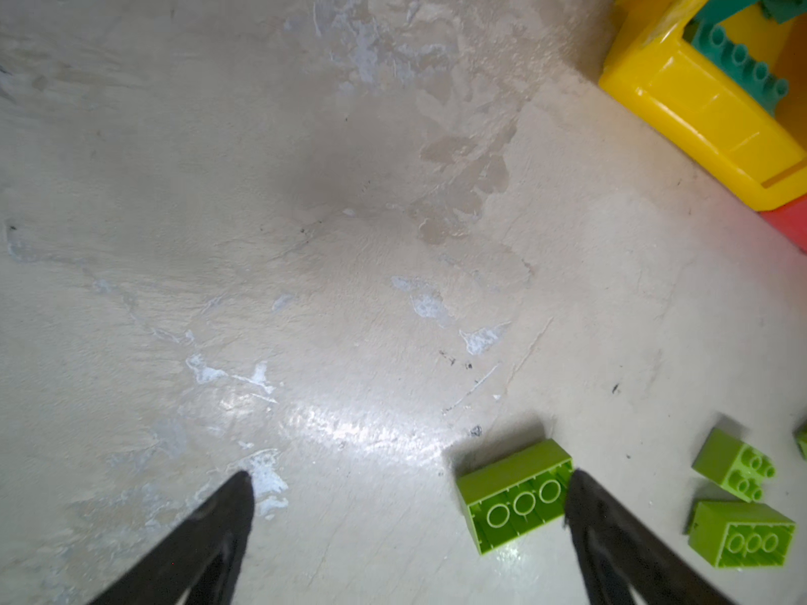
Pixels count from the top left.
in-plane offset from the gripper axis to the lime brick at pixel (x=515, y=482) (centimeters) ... 5.9 right and 8.0 down
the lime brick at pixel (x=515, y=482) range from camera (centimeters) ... 18.2
